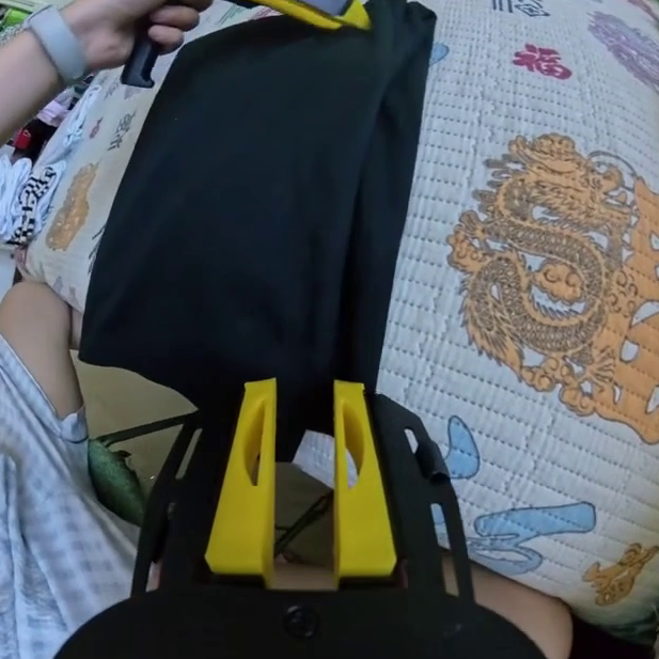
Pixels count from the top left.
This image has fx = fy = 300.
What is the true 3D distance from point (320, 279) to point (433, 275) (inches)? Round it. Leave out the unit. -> 2
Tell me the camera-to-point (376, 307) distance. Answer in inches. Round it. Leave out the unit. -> 6
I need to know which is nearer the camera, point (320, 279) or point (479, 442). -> point (479, 442)
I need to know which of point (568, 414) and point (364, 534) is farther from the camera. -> point (568, 414)
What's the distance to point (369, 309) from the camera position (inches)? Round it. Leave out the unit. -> 6
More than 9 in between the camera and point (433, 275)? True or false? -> False.
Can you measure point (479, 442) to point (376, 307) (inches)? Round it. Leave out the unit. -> 3
